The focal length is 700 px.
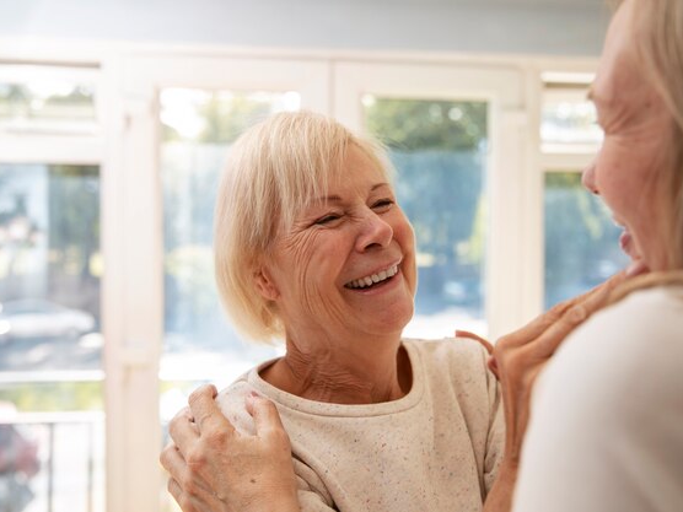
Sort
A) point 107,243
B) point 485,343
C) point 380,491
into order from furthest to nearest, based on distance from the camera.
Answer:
point 107,243
point 485,343
point 380,491

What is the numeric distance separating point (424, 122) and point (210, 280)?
1.36 meters

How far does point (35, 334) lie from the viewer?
11.3 feet

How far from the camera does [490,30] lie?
3617mm

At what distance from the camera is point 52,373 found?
136 inches

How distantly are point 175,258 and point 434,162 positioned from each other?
1411 millimetres

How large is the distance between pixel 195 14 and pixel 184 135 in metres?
0.59

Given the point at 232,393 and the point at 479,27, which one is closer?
the point at 232,393

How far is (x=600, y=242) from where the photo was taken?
12.8 ft

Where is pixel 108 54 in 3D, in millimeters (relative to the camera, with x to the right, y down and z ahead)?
(-1112, -962, 3322)

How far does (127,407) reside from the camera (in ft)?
11.1

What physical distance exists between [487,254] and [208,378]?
62.5 inches

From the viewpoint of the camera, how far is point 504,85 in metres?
3.62

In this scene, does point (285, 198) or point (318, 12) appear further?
point (318, 12)

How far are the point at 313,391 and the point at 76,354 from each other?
2.57m

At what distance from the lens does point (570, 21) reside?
12.1ft

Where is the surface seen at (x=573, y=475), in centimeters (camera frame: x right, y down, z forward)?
(16, 16, 49)

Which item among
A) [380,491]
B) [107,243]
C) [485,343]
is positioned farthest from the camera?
[107,243]

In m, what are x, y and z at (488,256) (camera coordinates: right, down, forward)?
(0.78, 0.00, 3.69)

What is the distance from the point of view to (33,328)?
3.46 m

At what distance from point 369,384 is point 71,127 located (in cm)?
269

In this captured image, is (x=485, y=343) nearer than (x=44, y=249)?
Yes

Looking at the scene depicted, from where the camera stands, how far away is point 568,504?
50cm
